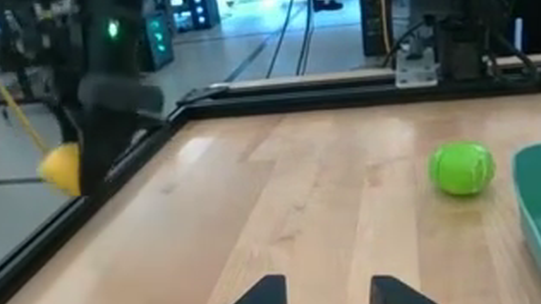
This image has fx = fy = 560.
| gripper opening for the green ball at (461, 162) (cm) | 4.9 |
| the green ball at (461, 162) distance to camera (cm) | 43.6 |
